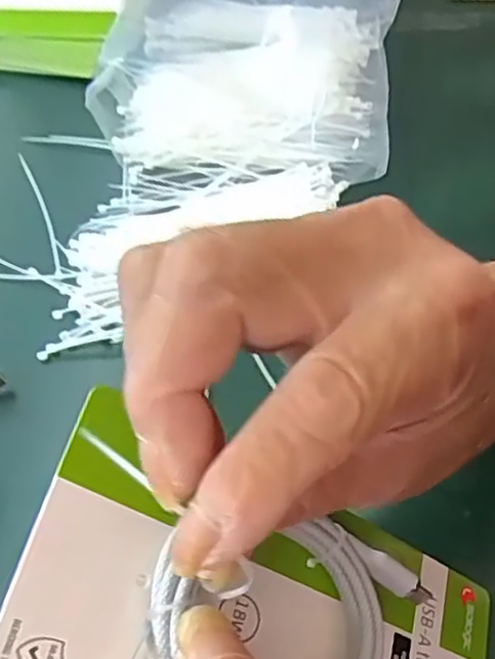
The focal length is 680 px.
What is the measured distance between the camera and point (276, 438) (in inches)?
5.48

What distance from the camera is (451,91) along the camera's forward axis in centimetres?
46.9

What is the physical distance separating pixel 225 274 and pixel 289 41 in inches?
14.69

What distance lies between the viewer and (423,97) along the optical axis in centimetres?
46.2

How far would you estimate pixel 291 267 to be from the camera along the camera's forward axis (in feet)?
0.49

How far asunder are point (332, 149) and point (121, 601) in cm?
32.3

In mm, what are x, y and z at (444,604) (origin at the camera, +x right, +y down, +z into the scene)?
(78, 109, 244)

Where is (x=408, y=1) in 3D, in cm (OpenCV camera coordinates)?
(11.9, -22.1, 52.5)

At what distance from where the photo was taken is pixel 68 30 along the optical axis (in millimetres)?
524

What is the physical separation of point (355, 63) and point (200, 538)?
400 millimetres

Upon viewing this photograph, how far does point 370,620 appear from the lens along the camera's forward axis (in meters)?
0.20

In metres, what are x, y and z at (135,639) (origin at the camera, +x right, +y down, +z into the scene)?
(-0.029, 0.081, 0.170)

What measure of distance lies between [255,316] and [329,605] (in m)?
0.11

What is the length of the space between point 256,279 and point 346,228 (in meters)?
0.03

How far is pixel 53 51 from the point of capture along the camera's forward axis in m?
0.52

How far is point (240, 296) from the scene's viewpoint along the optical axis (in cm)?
14.6

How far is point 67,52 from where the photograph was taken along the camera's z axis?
514 mm
